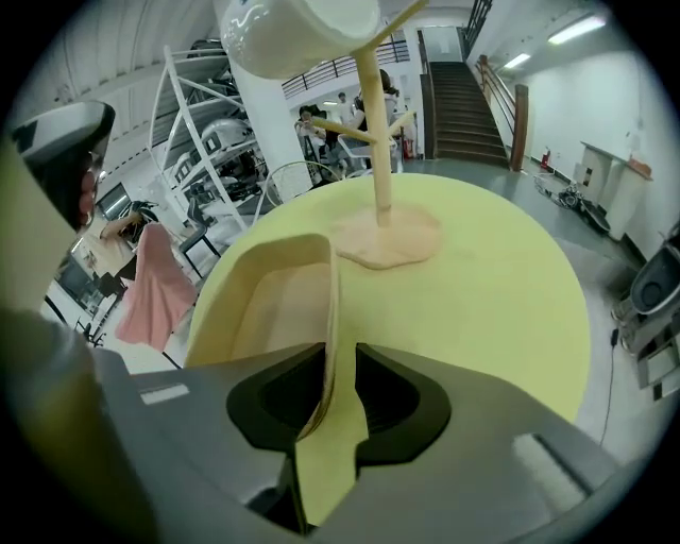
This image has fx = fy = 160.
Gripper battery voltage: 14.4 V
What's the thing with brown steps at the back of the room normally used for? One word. Climbing
What depth would a depth sensor at the camera report for the surface at (311, 205), in mm? Just the number. 347
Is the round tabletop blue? No, it's yellow-green.
Length of the straight line joining the surface at (311, 205) and the container near (282, 309), in mm? Just the number. 264
Which is at a greater distance from the camera, the container near (282, 309) or the surface at (346, 193)? surface at (346, 193)
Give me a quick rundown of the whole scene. A gripper with black fingertips is at a round yellow-green table, by a tan open container and a wooden stand with a white mug at its top. Behind it is a bright indoor workspace with metal shelving, chairs and a few people. A dark staircase goes up at the back.
Distance of the surface at (475, 273) from the lens, in mm? Just the number. 143
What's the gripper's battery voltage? The gripper's battery voltage is 14.4 V.
